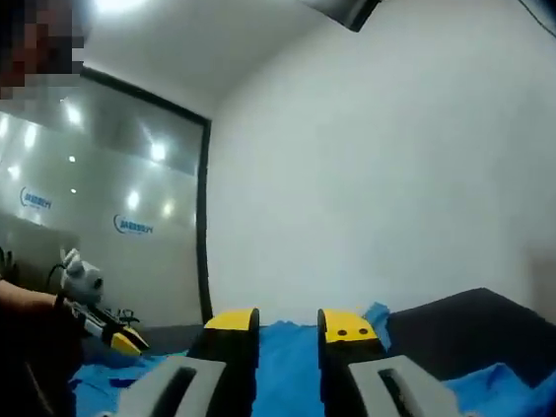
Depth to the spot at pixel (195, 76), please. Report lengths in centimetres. Depth: 129.2 cm.
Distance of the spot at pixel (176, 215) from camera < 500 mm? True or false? false
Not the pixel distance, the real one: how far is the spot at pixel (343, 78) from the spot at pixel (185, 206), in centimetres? Estimated: 116.5 cm.
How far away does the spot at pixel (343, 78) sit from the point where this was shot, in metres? 0.796 m.
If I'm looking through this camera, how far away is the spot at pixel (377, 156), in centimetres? Depth: 63.5 cm.
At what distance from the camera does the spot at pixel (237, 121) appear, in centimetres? Approximately 131.6 cm.
